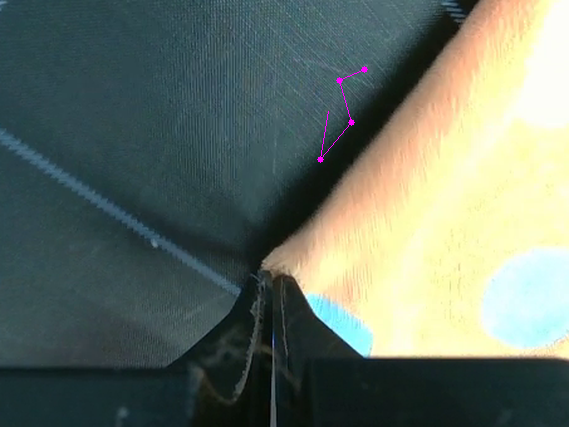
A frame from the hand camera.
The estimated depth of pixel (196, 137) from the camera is 136 mm.
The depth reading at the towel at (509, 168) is 151 mm.
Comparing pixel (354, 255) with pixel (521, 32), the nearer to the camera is pixel (521, 32).
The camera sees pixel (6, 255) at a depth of 141 mm.
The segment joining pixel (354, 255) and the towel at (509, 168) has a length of 54 mm.
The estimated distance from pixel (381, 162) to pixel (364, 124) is 12 mm.
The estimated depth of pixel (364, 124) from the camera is 143 mm.
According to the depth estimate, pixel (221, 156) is 140 mm from the camera.
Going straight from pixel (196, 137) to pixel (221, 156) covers 9 mm.
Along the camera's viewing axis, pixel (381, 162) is 143 mm out.
